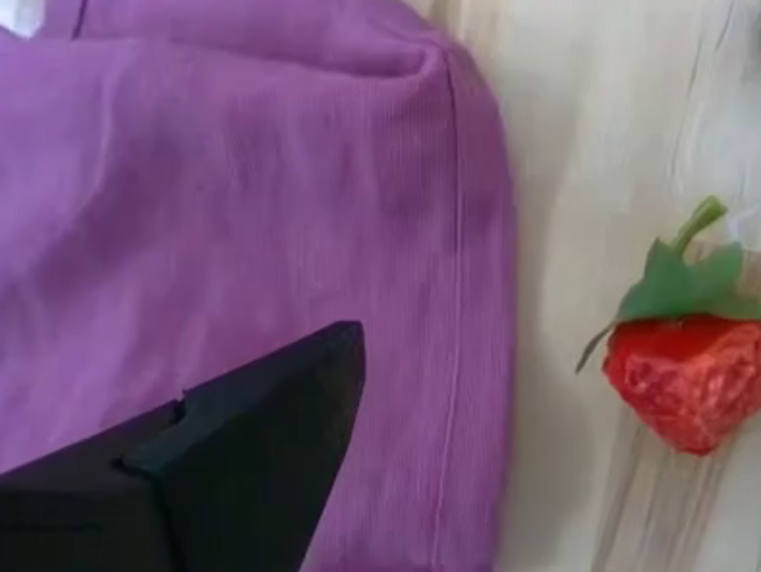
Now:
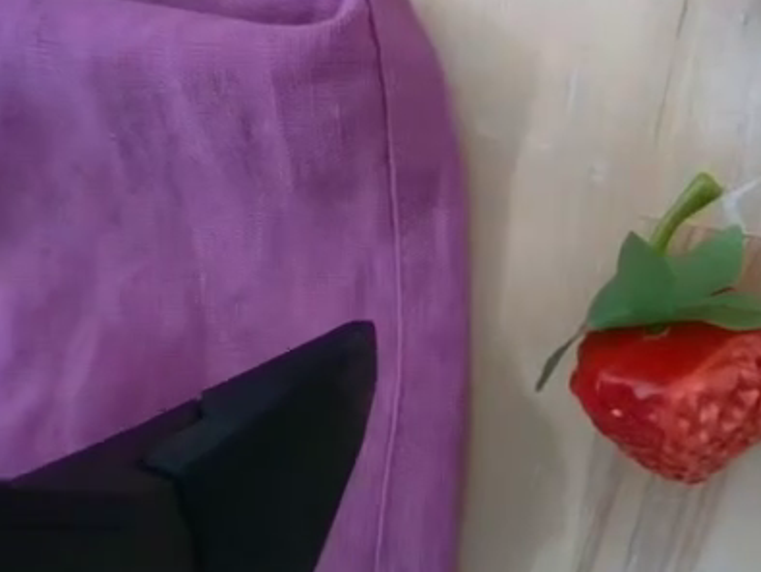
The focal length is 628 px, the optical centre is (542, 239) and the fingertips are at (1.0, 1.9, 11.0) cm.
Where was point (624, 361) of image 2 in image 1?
[647, 345]
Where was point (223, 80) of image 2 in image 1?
[332, 121]
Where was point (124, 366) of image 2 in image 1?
[227, 351]
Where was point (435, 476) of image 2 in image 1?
[487, 447]
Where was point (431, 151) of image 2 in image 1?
[490, 179]
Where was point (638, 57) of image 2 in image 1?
[657, 108]
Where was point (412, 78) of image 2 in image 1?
[478, 122]
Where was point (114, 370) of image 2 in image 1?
[219, 354]
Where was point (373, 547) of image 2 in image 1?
[434, 510]
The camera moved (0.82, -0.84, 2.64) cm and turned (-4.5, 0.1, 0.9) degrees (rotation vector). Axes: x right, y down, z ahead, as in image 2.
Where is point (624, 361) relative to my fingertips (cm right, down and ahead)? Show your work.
In image 1: (647, 345)
Lens distortion: small
Without the rotation = (647, 345) rotated by (4.5, -0.1, -0.9) degrees = (646, 293)
Parallax in y = 293 - 361 = -68 px
Pixels from centre = 293 - 239 = 54 px
Depth = (focal length * move down - pixels from centre * move ahead) / parallax = (628 * (-0.84) - 54 * 2.64) / (-68) = (-527.52 - 142.56) / (-68) = -670.08 / (-68) = 9.9 cm
Right of the camera = (x - centre x) * depth / focal length = (624 - 542) * 9.9 / 628 = 1.3 cm
Down from the camera = (y - centre y) * depth / focal length = (361 - 239) * 9.9 / 628 = 1.9 cm
From the fingertips = (right, down, depth) - fingertips = (1.3, 1.9, 9.9) - (1.0, 1.9, 11.0) = (0.3, 0.0, -1.1) cm
Would the fingertips close on that exact spot? yes
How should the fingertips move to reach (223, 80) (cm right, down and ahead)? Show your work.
In image 1: (332, 121)
Lens distortion: small
Without the rotation = (332, 121) rotated by (4.5, -0.1, -0.9) degrees = (325, 72)
Parallax in x = 325 - 223 = 102 px
Pixels from centre = 325 - 542 = -217 px
Depth = (focal length * move right - pixels from centre * move ahead) / parallax = (628 * 0.82 - (-217) * 2.64) / 102 = (514.96 - (-572.88)) / 102 = 1087.84 / 102 = 10.7 cm
Right of the camera = (x - centre x) * depth / focal length = (223 - 542) * 10.7 / 628 = -5.4 cm
Down from the camera = (y - centre y) * depth / focal length = (80 - 239) * 10.7 / 628 = -2.7 cm
From the fingertips = (right, down, depth) - fingertips = (-5.4, -2.7, 10.7) - (1.0, 1.9, 11.0) = (-6.4, -4.6, -0.3) cm
Would the fingertips close on that exact spot? no
